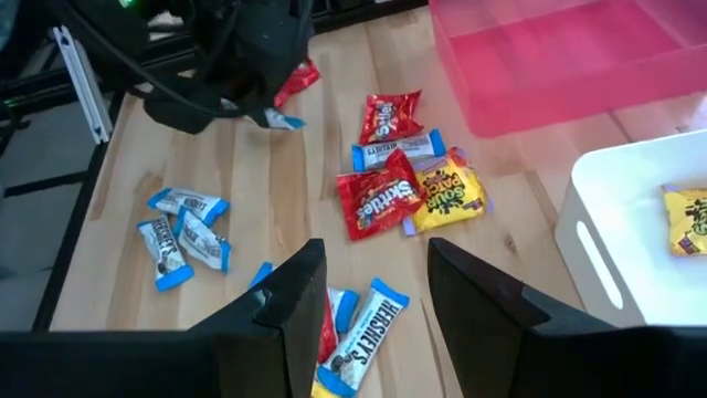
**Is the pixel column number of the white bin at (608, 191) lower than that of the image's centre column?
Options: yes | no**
no

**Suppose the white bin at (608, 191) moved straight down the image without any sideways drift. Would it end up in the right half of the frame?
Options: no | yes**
yes

